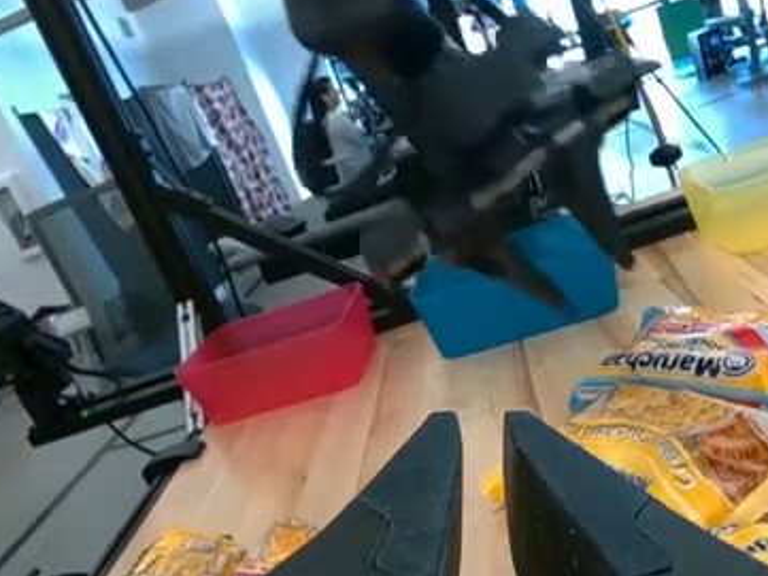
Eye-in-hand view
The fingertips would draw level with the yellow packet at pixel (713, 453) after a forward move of 18.2 cm.
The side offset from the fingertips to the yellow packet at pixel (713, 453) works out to 12.4 cm to the right.
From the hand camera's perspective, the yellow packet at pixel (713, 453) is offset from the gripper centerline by 11.4 cm down.
